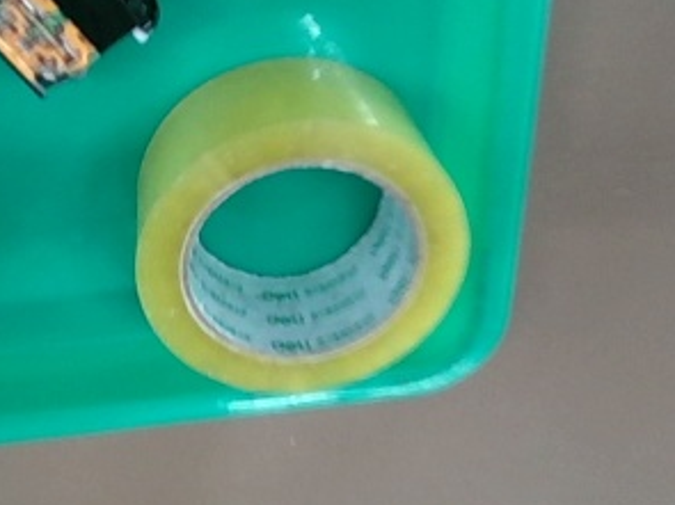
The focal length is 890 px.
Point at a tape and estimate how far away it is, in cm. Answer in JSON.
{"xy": [328, 327], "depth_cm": 32.3}
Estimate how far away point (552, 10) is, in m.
0.295
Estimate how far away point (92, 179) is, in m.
0.319
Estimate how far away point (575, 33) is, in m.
0.300
